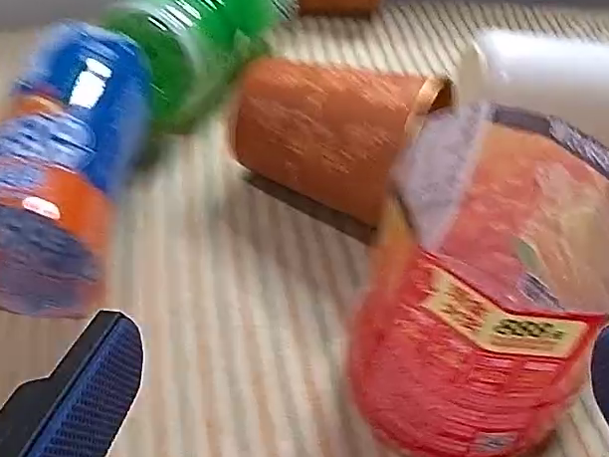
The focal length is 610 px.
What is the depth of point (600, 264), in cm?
14.2
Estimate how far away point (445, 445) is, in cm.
17.6
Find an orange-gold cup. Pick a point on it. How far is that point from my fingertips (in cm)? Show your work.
Where the fingertips would meet: pixel (360, 316), depth: about 13.1 cm
Orange-gold cup: pixel (321, 131), depth: about 24.6 cm
Ahead = object depth - fingertip depth = 24.6 - 13.1 = 11.5 cm
Right of the fingertips: about -1.6 cm
Down from the fingertips: about -4.5 cm
Distance = sqrt(ahead^2 + right^2 + down^2) = sqrt(11.5^2 + (-1.6)^2 + (-4.5)^2) = 12.5 cm
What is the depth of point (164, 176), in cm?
28.2
